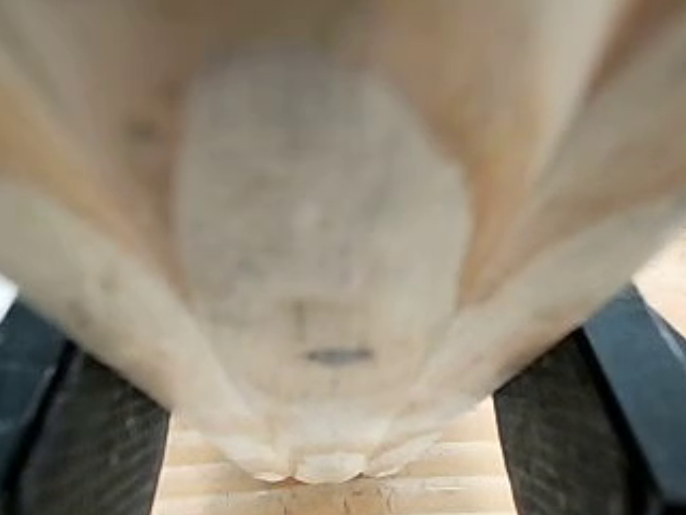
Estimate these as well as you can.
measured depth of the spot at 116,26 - 40mm
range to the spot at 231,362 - 66mm
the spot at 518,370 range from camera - 73mm
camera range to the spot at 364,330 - 62mm
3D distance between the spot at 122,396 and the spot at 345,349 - 25mm
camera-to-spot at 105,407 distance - 67mm
